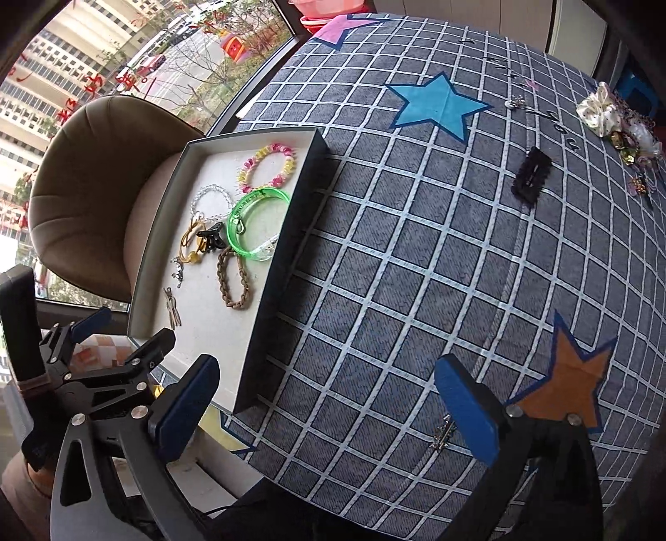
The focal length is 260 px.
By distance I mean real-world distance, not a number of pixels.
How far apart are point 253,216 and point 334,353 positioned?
0.544ft

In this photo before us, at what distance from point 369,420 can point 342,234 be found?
170 mm

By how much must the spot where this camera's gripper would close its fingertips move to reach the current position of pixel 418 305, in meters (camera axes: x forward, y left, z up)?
(0.072, -0.075, 0.019)

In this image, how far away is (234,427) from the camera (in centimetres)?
23.7

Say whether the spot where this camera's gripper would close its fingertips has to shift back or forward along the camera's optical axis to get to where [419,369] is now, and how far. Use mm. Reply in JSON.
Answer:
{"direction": "forward", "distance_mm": 64}

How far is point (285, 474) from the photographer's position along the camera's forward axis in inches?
8.31

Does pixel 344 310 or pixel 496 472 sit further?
pixel 344 310

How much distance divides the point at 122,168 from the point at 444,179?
79.4 cm

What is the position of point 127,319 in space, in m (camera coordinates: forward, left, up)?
(0.881, 0.881, -0.155)

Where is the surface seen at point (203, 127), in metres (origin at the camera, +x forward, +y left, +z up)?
(0.902, 0.556, 0.707)

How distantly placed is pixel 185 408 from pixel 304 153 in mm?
265

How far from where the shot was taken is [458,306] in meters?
0.19

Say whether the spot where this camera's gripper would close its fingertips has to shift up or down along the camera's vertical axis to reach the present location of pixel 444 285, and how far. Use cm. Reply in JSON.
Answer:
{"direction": "up", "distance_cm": 3.6}

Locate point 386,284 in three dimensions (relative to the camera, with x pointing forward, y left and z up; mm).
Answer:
(214, -51, 0)

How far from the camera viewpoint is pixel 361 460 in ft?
0.64

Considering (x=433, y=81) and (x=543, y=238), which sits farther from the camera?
(x=433, y=81)

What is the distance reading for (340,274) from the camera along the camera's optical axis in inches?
8.95

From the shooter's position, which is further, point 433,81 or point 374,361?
point 433,81

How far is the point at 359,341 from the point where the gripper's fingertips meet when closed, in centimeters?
9.0

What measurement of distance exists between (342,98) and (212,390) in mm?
334

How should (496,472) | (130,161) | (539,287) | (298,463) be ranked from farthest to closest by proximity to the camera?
(130,161) > (298,463) > (539,287) > (496,472)

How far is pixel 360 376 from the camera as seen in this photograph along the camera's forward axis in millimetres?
209

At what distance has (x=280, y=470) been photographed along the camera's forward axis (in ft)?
0.70

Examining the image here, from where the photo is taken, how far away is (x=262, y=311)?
21.3cm

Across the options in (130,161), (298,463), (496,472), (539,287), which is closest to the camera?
(496,472)

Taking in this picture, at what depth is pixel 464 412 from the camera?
0.08m

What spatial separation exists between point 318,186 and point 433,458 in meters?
0.28
